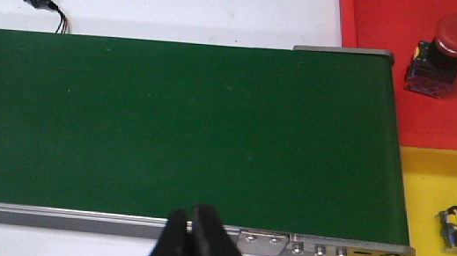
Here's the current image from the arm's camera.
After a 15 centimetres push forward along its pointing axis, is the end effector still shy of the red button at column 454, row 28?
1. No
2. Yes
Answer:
2.
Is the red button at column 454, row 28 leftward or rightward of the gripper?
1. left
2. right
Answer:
2.
